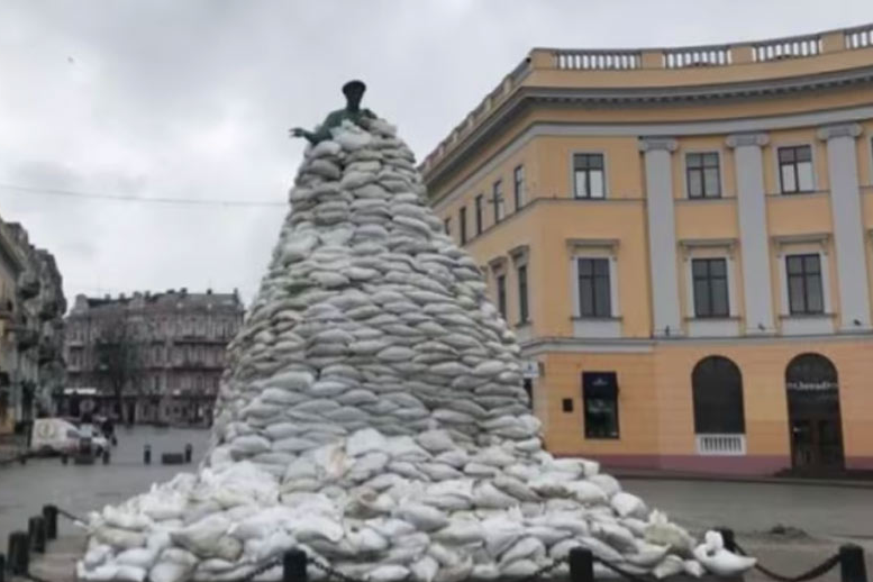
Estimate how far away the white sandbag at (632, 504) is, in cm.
989.1
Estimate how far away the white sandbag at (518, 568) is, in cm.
889.8
